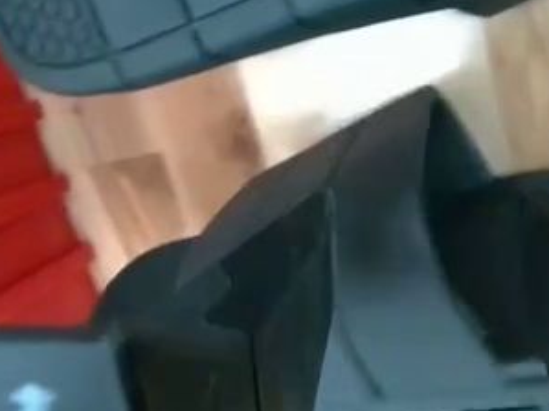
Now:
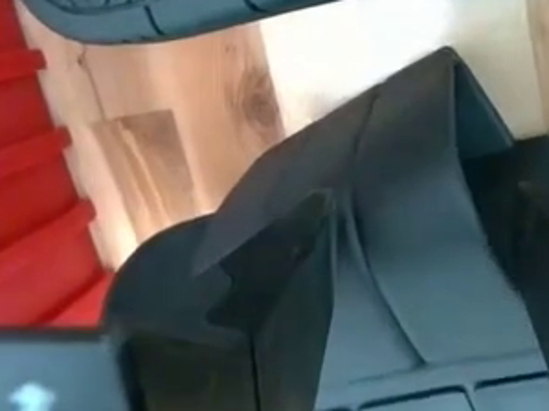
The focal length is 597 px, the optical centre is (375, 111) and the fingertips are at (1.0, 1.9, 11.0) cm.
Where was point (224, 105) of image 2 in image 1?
[209, 146]
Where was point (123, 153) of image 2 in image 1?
[120, 195]
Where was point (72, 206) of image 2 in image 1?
[71, 248]
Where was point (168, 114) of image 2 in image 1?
[158, 157]
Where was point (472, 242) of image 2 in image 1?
[436, 273]
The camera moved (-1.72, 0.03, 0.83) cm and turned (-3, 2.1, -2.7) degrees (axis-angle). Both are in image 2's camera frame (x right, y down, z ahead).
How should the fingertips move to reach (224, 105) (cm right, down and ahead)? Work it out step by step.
In image 1: (209, 146)
Lens distortion: small
Corrected for the turn = (209, 146) rotated by (3, -2.1, 2.7) degrees = (185, 106)
Shift in x = 185 - 224 = -39 px
Pixels from centre = 185 - 375 = -190 px
Depth = (focal length * move right - pixels from centre * move ahead) / shift = (597 * (-1.72) - (-190) * 0.83) / (-39) = (-1026.84 - (-157.7)) / (-39) = -869.14 / (-39) = 22.3 cm
Right of the camera = (x - centre x) * depth / focal length = (224 - 375) * 22.3 / 597 = -5.6 cm
Down from the camera = (y - centre y) * depth / focal length = (105 - 111) * 22.3 / 597 = -0.2 cm
Offset = (right, down, depth) - fingertips = (-5.6, -0.2, 22.3) - (1.0, 1.9, 11.0) = (-6.6, -2.1, 11.3) cm
Is that point where the fingertips would close? no
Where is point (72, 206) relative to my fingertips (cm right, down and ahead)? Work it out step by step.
In image 1: (71, 248)
Lens distortion: small
Corrected for the turn = (71, 248) rotated by (3, -2.1, 2.7) degrees = (41, 203)
Shift in x = 41 - 72 = -31 px
Pixels from centre = 41 - 375 = -334 px
Depth = (focal length * move right - pixels from centre * move ahead) / shift = (597 * (-1.72) - (-334) * 0.83) / (-31) = (-1026.84 - (-277.22)) / (-31) = -749.62 / (-31) = 24.2 cm
Right of the camera: about -12.4 cm
Down from the camera: about 3.9 cm
Offset = (right, down, depth) - fingertips = (-12.4, 3.9, 24.2) - (1.0, 1.9, 11.0) = (-13.4, 2.0, 13.2) cm
Is that point where the fingertips would close? no
